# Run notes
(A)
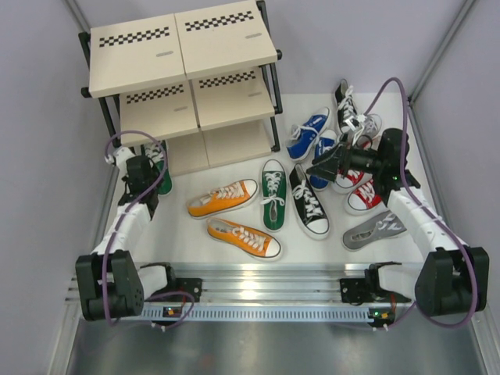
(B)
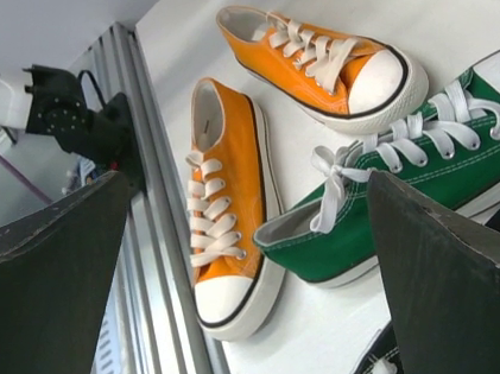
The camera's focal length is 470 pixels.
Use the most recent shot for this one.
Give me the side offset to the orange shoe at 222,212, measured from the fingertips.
Left 0.027 m.

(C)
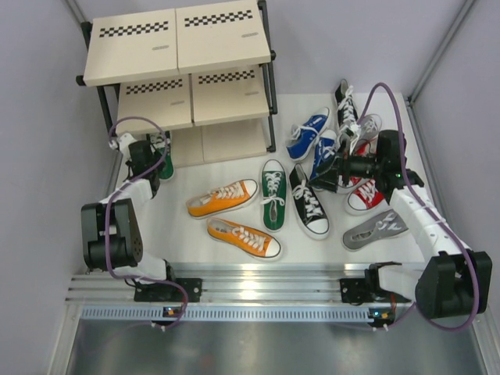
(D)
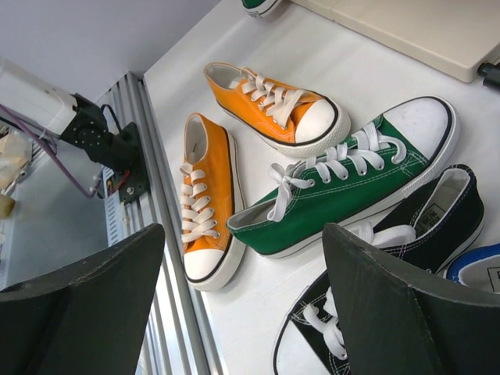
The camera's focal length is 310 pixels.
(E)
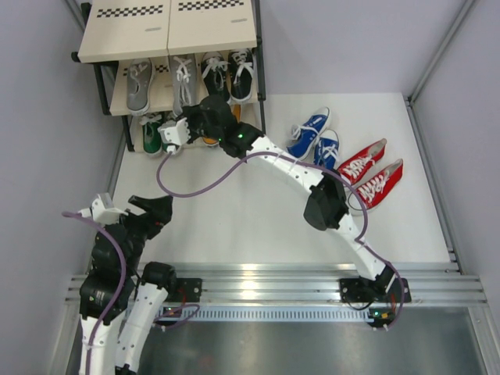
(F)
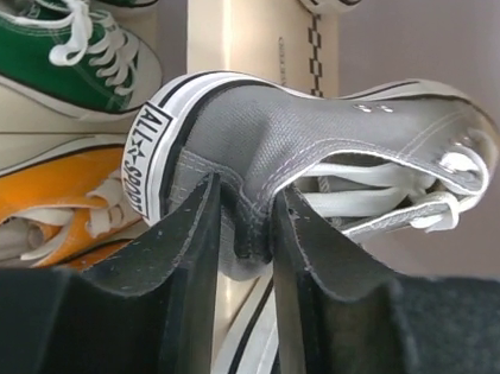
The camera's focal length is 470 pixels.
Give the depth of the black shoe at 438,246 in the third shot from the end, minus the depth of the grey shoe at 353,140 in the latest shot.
0.099 m.

